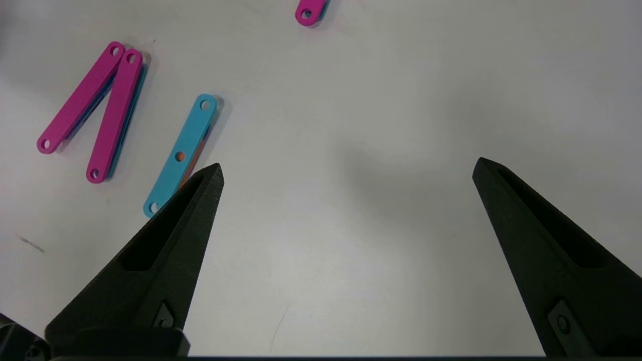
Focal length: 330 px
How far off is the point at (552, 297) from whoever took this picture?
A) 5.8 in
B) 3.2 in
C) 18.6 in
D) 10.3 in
B)

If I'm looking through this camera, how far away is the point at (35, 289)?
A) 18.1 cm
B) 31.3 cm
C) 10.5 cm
B)

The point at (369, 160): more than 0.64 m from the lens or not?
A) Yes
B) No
B)

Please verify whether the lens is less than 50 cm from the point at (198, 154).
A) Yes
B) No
A)

